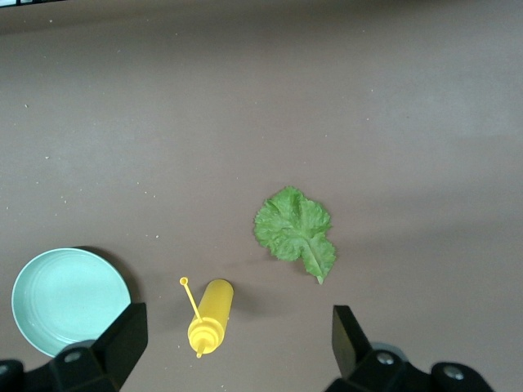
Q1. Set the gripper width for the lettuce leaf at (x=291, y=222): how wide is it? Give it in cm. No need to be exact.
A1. 15

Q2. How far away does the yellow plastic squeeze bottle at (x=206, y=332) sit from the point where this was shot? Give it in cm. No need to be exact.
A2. 39

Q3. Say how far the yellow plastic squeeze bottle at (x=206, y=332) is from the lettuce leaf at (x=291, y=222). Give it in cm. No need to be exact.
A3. 21

